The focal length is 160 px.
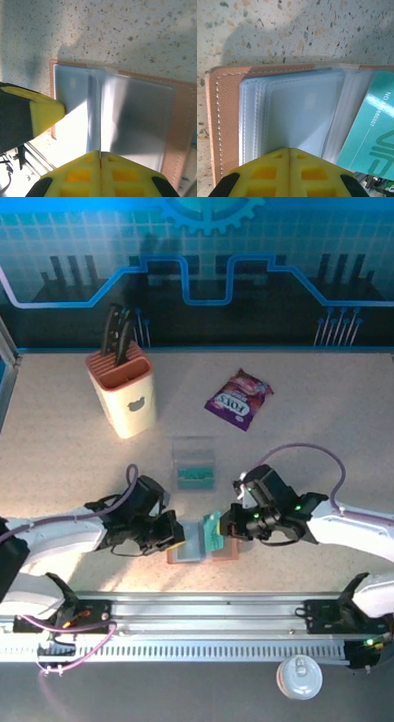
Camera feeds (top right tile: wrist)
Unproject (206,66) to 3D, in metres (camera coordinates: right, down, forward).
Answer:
(-0.034, -0.012, 0.059)

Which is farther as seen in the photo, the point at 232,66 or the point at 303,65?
the point at 303,65

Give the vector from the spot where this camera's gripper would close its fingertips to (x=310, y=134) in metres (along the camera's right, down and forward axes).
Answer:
(0.013, -0.011, 0.010)

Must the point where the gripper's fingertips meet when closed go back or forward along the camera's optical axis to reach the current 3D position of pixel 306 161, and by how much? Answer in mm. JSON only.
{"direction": "back", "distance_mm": 20}

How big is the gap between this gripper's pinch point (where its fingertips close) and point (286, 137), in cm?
1.4

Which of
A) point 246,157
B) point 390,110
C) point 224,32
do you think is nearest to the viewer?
point 224,32

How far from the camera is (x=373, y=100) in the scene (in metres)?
0.11

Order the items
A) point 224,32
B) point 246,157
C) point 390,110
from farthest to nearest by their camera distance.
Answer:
point 390,110, point 246,157, point 224,32

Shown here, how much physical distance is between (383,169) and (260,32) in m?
0.14

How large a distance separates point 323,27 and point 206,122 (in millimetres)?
79

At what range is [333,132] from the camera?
0.13m

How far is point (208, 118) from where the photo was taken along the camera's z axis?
6.3 cm

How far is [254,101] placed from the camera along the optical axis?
0.222ft

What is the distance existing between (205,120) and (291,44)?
0.179 ft

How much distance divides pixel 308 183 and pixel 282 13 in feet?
0.23

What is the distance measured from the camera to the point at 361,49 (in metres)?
0.13

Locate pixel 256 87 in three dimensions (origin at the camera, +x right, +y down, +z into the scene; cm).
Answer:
(-1.6, -0.4, 6.6)

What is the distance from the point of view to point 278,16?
0.232 ft

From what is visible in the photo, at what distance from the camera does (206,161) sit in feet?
0.25

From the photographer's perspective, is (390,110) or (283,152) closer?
(283,152)

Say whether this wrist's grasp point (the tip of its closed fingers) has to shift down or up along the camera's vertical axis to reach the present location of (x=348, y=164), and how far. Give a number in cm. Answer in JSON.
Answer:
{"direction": "down", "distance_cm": 2.0}

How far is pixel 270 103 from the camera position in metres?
0.07

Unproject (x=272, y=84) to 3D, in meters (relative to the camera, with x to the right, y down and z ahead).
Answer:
(-0.010, -0.006, 0.068)

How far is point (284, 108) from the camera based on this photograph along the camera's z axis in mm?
78

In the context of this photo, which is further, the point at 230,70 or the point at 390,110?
the point at 390,110
